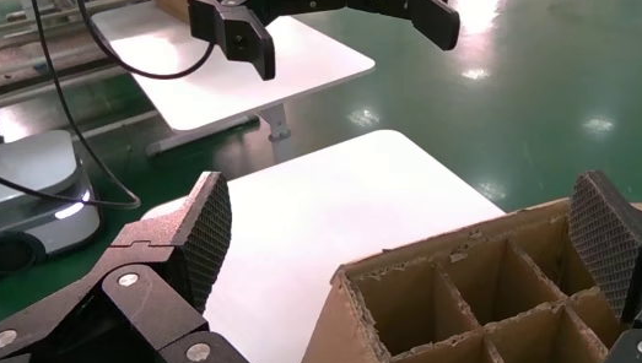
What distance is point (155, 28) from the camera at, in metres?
1.951
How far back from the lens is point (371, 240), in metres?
0.902
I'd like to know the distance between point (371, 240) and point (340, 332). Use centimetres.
42.7
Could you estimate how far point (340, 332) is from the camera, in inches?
18.9
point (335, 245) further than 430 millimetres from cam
Yes.
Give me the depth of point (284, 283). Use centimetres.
84.3
